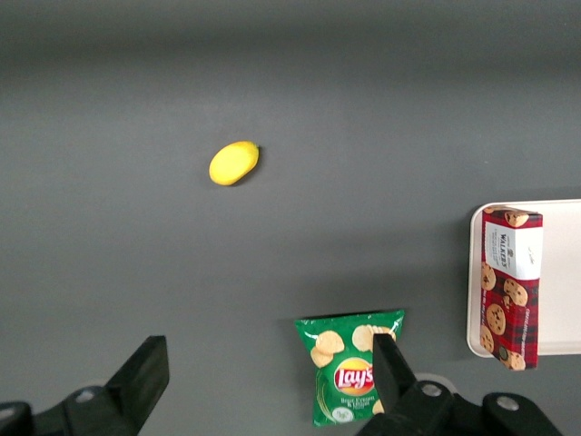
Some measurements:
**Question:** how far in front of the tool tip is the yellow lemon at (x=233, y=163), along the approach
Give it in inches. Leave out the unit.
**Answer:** 14.7

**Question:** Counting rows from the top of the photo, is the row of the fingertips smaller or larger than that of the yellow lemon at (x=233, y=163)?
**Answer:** larger

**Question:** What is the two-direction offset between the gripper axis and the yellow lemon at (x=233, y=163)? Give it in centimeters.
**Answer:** left: 7.3 / up: 8.0

